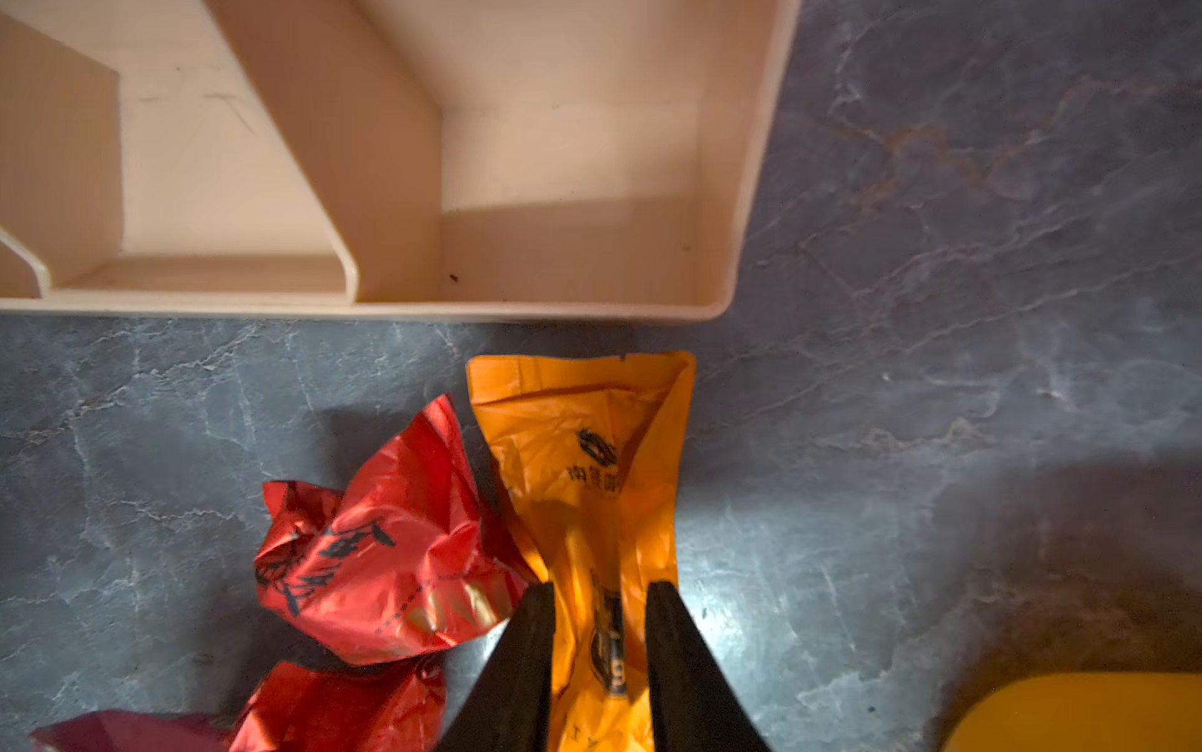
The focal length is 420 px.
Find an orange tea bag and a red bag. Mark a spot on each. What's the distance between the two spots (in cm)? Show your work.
Orange tea bag: pixel (582, 424), depth ≈ 10.2 cm
Red bag: pixel (390, 565), depth ≈ 10.4 cm
Offset across the image ≈ 5.8 cm
Depth offset = 10.4 − 10.2 = 0.2 cm
Straight-line distance = √(offset across the image² + depth offset²) = √(5.8² + 0.2²) = 5.8 cm
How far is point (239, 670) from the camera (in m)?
0.154
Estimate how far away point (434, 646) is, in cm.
10.7
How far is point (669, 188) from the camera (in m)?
0.127
